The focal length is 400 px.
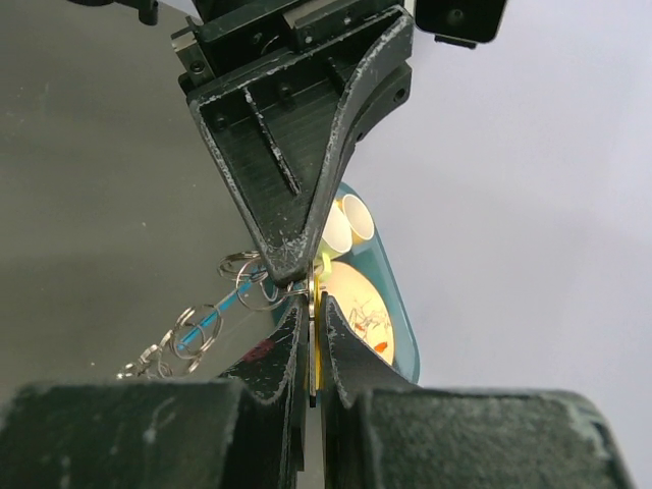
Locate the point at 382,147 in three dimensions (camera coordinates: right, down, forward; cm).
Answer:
(11.1, -19.7, 78.0)

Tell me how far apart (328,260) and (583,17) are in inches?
20.25

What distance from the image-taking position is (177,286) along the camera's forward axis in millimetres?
469

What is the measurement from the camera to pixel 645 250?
1.839 feet

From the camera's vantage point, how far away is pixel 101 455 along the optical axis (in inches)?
1.19

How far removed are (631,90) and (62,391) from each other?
2.385 ft

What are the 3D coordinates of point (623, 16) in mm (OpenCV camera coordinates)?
(415, -322, 551)

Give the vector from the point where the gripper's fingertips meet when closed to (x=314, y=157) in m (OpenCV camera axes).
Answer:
(-0.001, -0.058, 0.016)

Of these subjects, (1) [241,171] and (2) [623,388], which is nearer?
(1) [241,171]

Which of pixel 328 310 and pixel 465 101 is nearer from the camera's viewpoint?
pixel 328 310

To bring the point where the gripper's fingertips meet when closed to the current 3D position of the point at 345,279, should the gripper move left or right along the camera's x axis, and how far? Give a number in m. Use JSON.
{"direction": "right", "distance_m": 0.036}

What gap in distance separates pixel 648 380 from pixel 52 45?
35.87 inches

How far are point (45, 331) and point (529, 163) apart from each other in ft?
2.215

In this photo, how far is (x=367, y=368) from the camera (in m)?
0.085

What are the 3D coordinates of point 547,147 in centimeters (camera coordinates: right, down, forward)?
(34.6, -15.7, 61.8)

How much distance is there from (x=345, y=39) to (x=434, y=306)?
0.642 m

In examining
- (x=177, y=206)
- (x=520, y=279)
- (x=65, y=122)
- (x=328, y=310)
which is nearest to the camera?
(x=328, y=310)

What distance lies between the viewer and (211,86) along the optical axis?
6.45 inches

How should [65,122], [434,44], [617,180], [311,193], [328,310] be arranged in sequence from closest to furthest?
[328,310] < [311,193] < [65,122] < [617,180] < [434,44]

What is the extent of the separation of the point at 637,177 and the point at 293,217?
2.007ft

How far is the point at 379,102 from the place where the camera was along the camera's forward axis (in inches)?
7.47

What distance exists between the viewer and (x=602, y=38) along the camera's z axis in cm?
56.7

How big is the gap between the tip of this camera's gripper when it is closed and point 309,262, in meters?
0.016

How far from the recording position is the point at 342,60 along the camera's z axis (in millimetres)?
171

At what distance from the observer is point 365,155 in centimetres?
80.4

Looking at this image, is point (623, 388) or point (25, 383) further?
point (623, 388)

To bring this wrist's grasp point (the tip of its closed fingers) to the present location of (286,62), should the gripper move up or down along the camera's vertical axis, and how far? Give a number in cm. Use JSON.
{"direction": "up", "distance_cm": 9.6}
